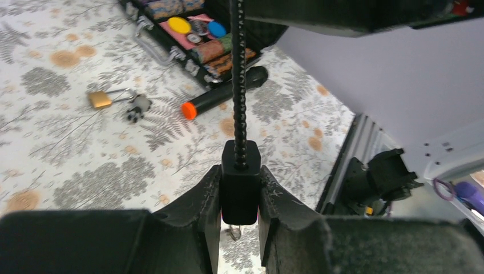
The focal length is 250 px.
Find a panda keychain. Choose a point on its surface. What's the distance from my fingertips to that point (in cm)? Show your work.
Where the fingertips would meet: pixel (239, 170), depth: about 14.9 cm
Panda keychain: pixel (140, 103), depth: about 42.5 cm
Ahead = object depth - fingertip depth = 42.5 - 14.9 = 27.6 cm
Right of the fingertips: about -17.7 cm
Down from the fingertips: about -8.2 cm
Straight-line distance = sqrt(ahead^2 + right^2 + down^2) = sqrt(27.6^2 + (-17.7)^2 + (-8.2)^2) = 33.8 cm
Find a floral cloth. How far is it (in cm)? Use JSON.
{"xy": [86, 161], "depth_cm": 35.2}
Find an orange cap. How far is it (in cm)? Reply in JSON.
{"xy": [189, 109], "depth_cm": 44.8}
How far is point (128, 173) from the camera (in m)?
0.369
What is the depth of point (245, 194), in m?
0.115
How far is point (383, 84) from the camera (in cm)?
68.6
